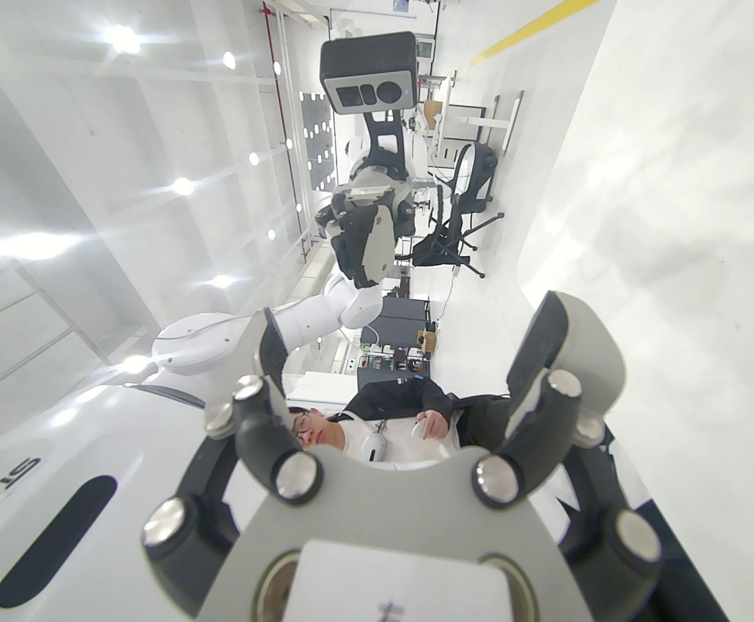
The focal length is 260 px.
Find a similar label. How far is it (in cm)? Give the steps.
Pixel: (401, 584)
Edge pixels: (293, 581), (507, 581)
Apparent size = 507 − 293 = 214 px
True size ≈ 3.8 cm
Distance = focal length × true size ÷ apparent size = 260 × 3.8 ÷ 214 = 4.6 cm
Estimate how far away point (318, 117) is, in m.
5.967
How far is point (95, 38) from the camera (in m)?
2.953
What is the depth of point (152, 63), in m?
3.495
